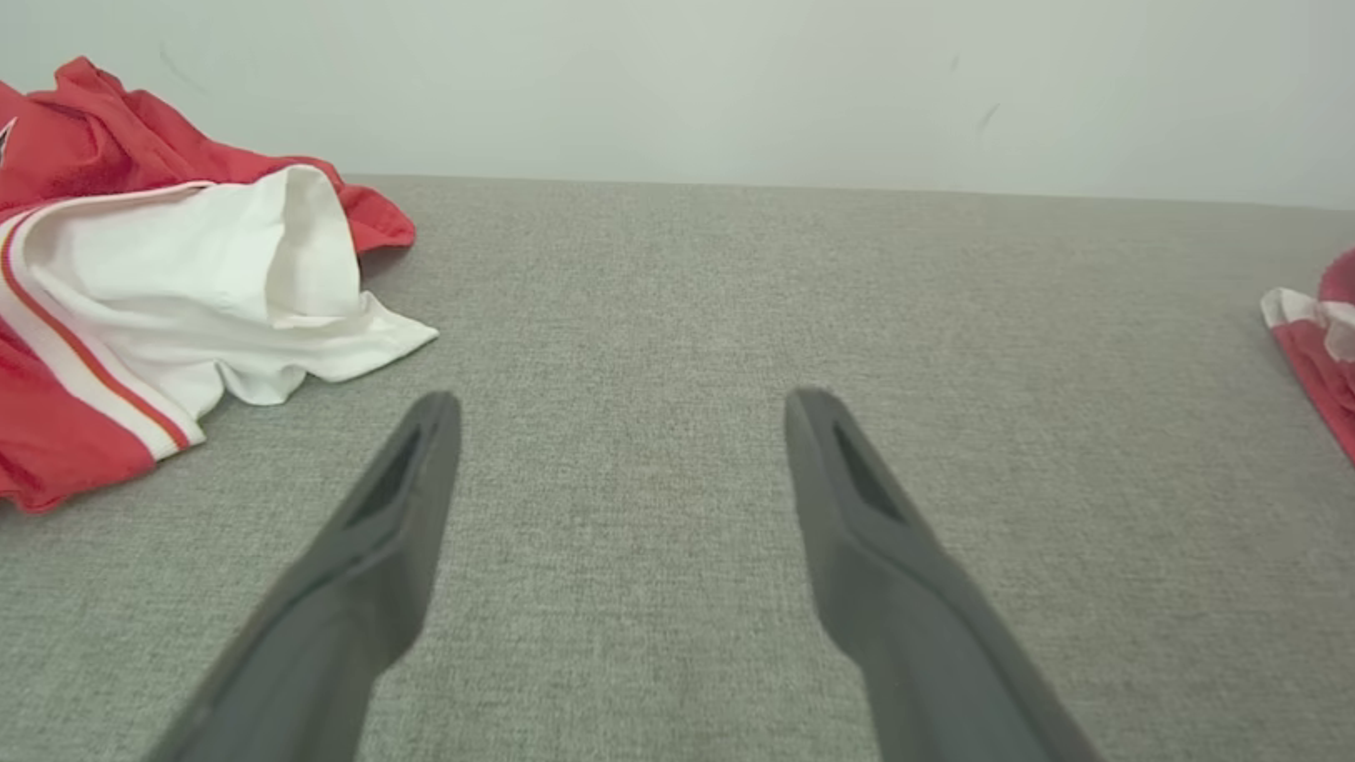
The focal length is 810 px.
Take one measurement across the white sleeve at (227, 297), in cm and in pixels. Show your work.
True size ≈ 7.3 cm
Opposite edges: (207, 183), (246, 400)
Apparent size = sqrt((246 - 207)^2 + (400 - 183)^2) = 220 px
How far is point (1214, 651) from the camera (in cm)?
19.1
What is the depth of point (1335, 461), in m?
0.240
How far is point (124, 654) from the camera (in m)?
0.192
